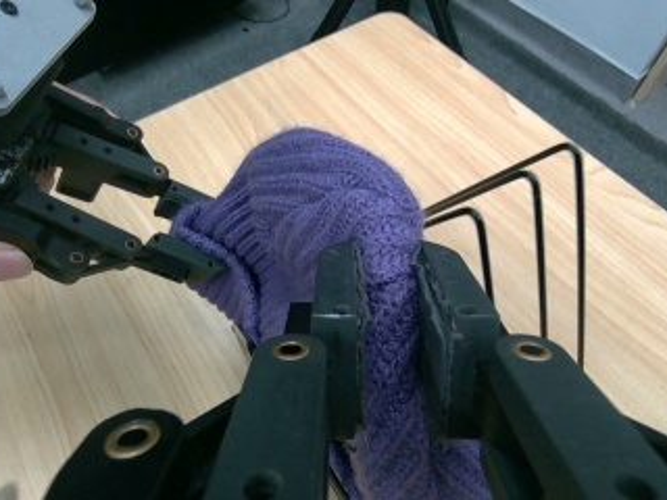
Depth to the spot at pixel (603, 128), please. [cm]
121.6 centimeters or so.
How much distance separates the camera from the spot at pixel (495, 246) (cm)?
I'd say 36.4 centimeters.
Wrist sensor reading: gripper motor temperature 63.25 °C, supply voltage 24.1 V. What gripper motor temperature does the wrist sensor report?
63.25 °C
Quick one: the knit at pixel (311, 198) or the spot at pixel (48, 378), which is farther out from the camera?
That would be the spot at pixel (48, 378).
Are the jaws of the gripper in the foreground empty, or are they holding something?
Holding something
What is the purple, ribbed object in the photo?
It is a knitted fabric item.
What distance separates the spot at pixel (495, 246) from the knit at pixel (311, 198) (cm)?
That's roughly 26.3 centimeters.
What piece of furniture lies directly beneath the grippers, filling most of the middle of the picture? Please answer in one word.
Table
